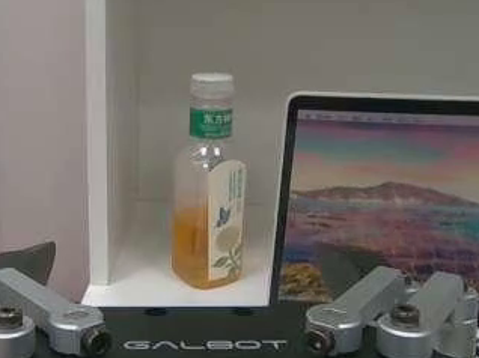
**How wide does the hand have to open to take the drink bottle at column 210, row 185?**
About 6.9 centimetres.

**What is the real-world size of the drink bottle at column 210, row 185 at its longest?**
About 20.5 centimetres.

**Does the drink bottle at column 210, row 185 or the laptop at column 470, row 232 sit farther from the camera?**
The drink bottle.

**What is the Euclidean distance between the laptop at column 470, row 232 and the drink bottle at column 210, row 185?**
About 21.4 centimetres.

